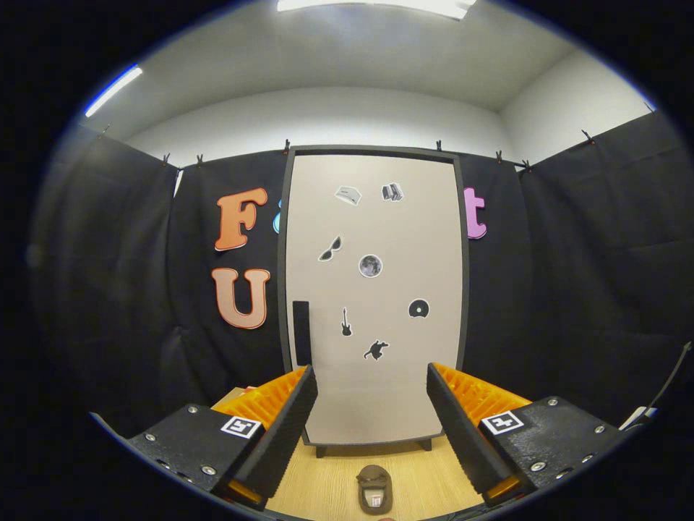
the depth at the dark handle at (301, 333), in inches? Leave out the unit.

10.9

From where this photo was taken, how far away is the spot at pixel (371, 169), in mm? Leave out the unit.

303

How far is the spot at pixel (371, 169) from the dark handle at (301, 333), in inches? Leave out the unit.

10.3

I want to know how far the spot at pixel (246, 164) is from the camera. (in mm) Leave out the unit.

796

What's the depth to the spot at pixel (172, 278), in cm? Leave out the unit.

74.8

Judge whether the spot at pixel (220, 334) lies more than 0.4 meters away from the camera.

yes

